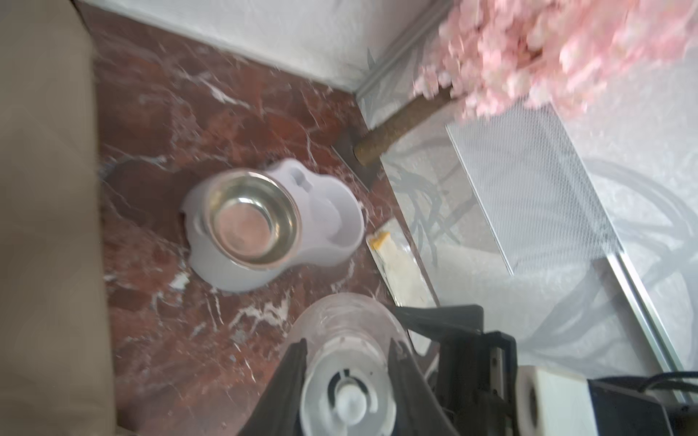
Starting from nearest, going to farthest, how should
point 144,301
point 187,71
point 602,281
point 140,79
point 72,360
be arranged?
point 72,360 < point 144,301 < point 140,79 < point 187,71 < point 602,281

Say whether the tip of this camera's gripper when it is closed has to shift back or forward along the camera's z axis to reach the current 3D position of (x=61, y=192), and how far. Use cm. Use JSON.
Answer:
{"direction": "forward", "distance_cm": 9.0}

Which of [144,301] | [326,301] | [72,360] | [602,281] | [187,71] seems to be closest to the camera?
[326,301]

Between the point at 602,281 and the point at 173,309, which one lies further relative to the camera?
the point at 602,281

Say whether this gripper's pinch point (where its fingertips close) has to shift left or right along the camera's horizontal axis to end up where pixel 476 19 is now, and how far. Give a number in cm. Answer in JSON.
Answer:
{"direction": "right", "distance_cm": 18.1}

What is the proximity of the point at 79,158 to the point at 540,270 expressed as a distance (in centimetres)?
79.7

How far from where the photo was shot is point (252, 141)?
431mm

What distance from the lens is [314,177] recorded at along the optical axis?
435 mm

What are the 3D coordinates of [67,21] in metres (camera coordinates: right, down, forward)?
(-0.248, -0.162, 0.216)

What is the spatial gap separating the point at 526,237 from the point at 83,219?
74.3 centimetres

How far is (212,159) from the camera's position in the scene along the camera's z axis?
36.8 centimetres

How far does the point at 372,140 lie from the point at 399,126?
73 millimetres

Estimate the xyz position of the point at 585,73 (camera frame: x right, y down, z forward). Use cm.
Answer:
(32.2, -18.1, 33.0)

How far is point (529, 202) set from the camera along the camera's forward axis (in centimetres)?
56.8

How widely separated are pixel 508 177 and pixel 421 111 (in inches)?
10.59

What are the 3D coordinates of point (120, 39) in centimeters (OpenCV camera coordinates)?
(-31.1, -22.8, 33.4)

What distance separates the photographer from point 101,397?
20.2 centimetres

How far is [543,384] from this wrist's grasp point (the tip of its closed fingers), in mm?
103

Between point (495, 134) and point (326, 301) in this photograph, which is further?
point (495, 134)

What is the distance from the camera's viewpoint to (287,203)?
0.380 metres

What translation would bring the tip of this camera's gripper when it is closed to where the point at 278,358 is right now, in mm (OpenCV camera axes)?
(-94, 131, 239)

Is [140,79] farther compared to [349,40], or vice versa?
[349,40]

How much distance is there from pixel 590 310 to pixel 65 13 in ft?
3.030

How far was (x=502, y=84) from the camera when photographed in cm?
38.5

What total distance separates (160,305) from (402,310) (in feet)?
0.850

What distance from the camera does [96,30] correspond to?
0.317m

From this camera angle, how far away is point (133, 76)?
33.0cm
